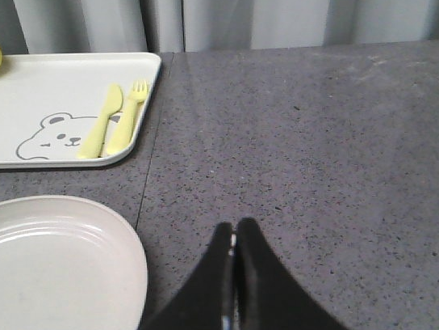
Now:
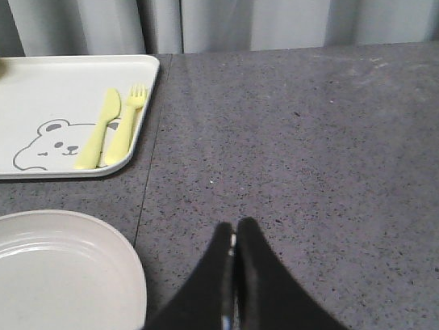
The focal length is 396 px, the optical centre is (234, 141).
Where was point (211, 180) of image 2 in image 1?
[212, 170]
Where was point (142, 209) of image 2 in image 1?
[143, 197]
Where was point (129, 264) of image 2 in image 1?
[130, 246]
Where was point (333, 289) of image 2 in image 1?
[332, 272]
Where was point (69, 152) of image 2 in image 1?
[72, 143]
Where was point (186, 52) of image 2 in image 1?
[188, 50]
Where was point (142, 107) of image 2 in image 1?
[144, 101]
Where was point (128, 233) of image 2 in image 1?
[129, 219]
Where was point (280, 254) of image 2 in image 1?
[279, 240]
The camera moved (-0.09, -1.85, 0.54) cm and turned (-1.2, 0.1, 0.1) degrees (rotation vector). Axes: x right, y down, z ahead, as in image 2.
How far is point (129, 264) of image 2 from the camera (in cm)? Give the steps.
Match in image 1: (130, 246)
Lens distortion: small
With the camera's turn undone = (130, 246) rotated by (1.2, -0.1, -0.1) degrees = (130, 237)
Shift in y = 237 − 264 = -27 px
Pixels from centre = 237 − 141 = 96 px
Depth = (focal length × move down − pixels from centre × move ahead) / shift = (396 × (-1.85) − 96 × 0.54) / (-27) = (-732.6 − 51.84) / (-27) = -784.44 / (-27) = 29.1 cm
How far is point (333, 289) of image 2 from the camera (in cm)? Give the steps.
Match in image 1: (332, 272)
Lens distortion: small
With the camera's turn undone = (332, 272) rotated by (1.2, -0.1, -0.1) degrees = (331, 263)
Shift in y = 263 − 289 = -26 px
Pixels from centre = 263 − 141 = 122 px
Depth = (focal length × move down − pixels from centre × move ahead) / shift = (396 × (-1.85) − 122 × 0.54) / (-26) = (-732.6 − 65.88) / (-26) = -798.48 / (-26) = 30.7 cm
